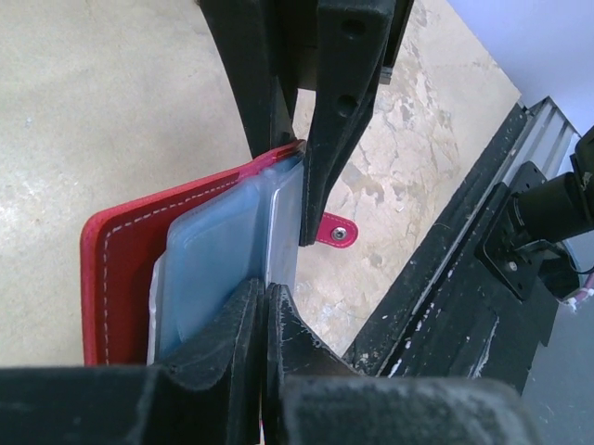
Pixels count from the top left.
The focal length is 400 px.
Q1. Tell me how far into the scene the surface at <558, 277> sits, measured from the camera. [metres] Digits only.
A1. 0.432

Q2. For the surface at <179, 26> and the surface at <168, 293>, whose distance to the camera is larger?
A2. surface at <179, 26>

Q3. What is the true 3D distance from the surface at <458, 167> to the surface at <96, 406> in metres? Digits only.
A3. 0.460

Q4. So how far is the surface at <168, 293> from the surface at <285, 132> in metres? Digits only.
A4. 0.101

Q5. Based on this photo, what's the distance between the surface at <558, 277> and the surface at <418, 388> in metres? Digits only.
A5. 0.484

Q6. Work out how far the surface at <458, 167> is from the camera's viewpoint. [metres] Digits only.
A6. 0.442

